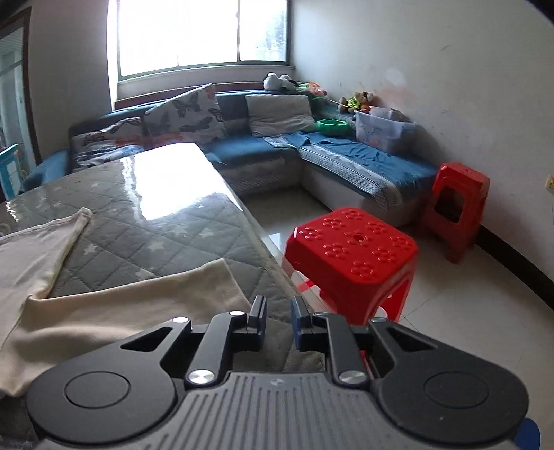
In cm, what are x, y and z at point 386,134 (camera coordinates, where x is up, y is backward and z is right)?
(76.4, -163.3, 79.1)

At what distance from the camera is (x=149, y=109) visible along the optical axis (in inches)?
65.38

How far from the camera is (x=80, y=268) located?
0.26 m

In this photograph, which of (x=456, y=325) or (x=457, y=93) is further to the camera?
(x=457, y=93)

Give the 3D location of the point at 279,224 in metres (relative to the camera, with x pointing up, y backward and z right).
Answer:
(0.096, -1.560, 0.019)

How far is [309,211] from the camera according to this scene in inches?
66.98

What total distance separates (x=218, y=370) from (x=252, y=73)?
3.04m

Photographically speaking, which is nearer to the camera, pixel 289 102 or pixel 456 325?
pixel 456 325

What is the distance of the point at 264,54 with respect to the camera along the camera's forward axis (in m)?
2.41

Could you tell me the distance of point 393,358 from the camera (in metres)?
0.06

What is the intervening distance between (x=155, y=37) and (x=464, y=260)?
334.0cm

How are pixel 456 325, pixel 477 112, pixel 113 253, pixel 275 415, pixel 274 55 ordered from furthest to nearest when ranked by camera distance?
1. pixel 274 55
2. pixel 477 112
3. pixel 456 325
4. pixel 113 253
5. pixel 275 415

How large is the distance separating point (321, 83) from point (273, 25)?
0.99 m

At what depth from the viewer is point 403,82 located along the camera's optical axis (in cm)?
156.0

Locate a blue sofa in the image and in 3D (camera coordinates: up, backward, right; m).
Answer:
[312, 152], at (0.579, -1.640, 0.234)

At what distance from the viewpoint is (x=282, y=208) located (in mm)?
1725

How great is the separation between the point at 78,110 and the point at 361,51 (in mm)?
2525

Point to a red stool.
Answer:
[353,253]

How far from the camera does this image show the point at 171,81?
213.1cm
